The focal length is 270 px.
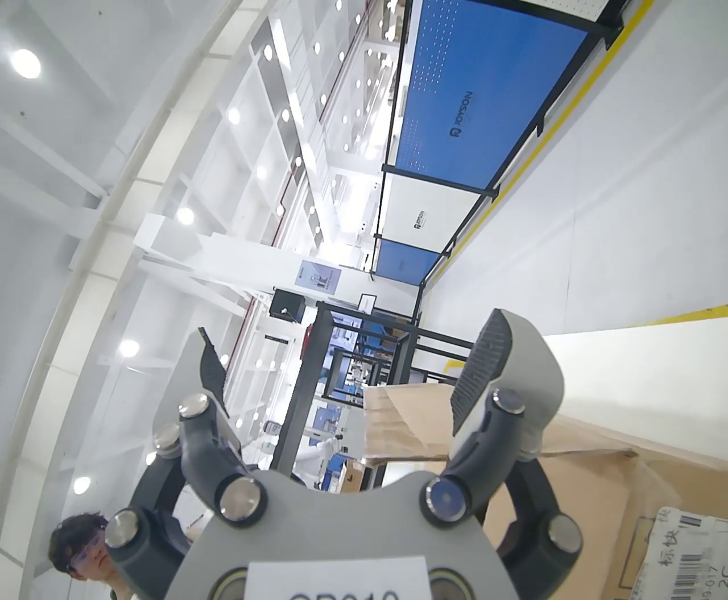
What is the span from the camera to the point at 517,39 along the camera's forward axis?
1523 millimetres

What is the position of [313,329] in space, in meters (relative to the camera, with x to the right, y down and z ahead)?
(-0.132, 0.112, 0.869)

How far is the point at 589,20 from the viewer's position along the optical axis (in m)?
1.290

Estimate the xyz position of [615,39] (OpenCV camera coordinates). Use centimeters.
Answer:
(142.7, -139.6, 126.0)

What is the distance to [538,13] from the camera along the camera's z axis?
53.10 inches

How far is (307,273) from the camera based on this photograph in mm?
3454

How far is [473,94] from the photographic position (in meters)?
1.926

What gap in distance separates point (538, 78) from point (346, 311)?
215.0cm

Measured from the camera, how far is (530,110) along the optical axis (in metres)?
1.921

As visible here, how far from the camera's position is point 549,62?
62.61 inches

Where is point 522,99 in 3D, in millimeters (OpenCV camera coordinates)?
(1213, -1410, 1861)

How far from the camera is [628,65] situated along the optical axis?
3.720 ft

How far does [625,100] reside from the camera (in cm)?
114.1
